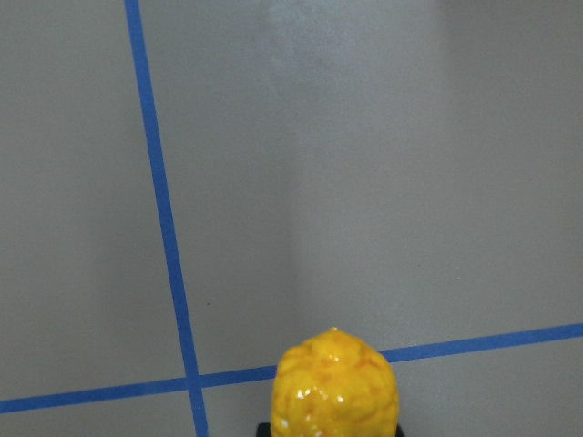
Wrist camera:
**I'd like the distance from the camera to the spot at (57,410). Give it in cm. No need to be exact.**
32cm

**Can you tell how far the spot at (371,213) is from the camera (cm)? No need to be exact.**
31cm

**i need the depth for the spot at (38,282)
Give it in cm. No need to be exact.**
32cm

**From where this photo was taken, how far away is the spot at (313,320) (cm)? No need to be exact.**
31cm

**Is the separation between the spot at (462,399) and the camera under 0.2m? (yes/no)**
no

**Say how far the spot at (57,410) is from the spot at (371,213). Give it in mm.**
283mm

